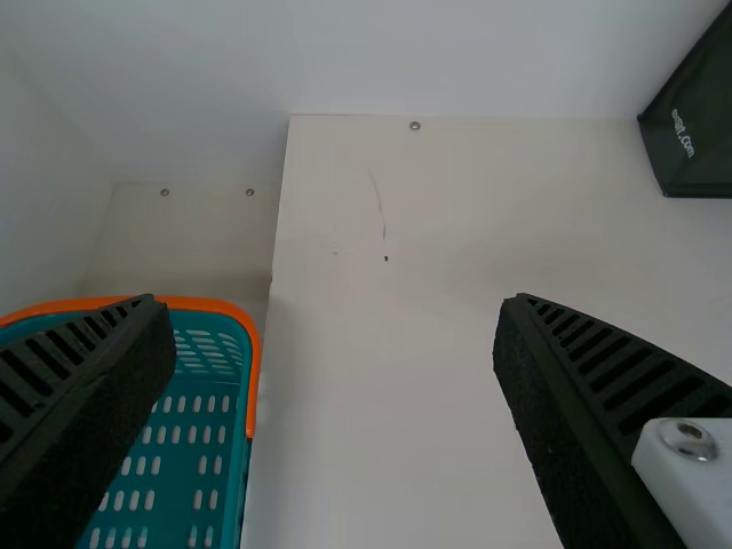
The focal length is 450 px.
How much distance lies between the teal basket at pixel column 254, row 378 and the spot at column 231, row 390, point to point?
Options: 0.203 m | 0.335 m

0.203 m

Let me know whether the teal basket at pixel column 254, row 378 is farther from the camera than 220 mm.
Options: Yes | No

Yes

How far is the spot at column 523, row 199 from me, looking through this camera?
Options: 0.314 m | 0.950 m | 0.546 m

0.546 m

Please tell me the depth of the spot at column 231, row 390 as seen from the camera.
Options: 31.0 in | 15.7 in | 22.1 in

22.1 in

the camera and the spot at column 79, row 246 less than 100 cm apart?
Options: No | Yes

Yes

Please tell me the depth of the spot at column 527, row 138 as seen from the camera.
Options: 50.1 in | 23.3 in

23.3 in

